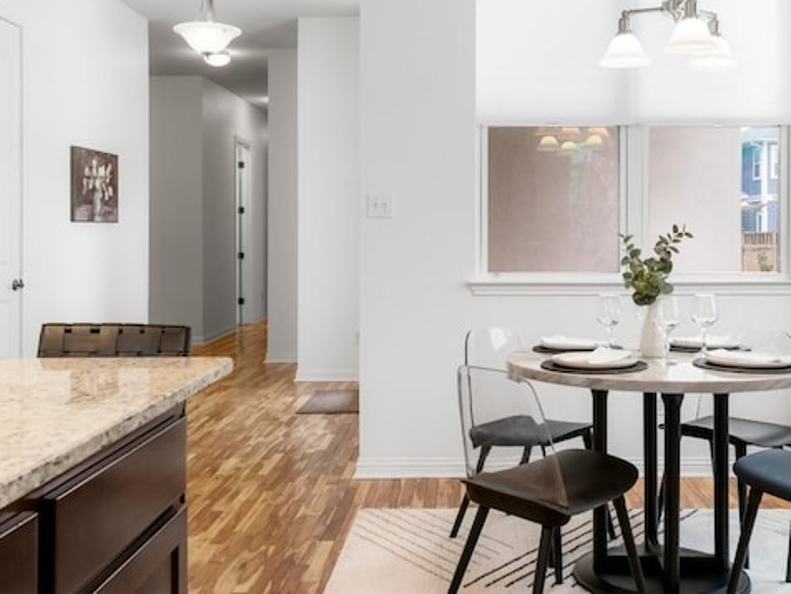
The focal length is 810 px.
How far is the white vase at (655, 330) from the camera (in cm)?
264.8
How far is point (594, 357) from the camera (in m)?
2.463
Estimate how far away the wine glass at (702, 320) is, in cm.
265.8
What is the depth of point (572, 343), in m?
2.805
